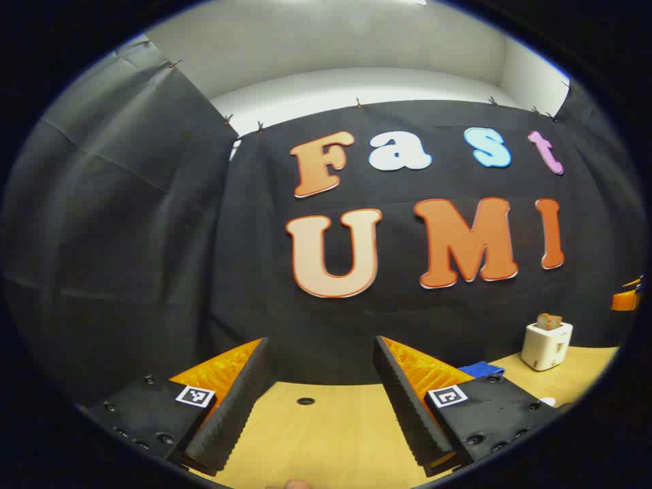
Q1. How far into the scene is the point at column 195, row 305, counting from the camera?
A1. Approx. 0.570 m

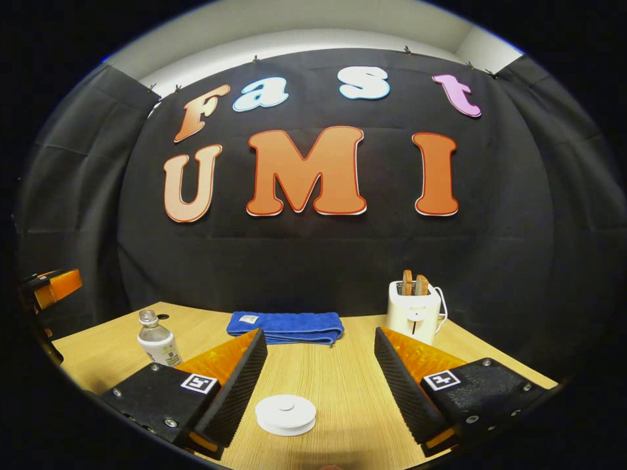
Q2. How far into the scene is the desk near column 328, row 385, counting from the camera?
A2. Approx. 0.314 m

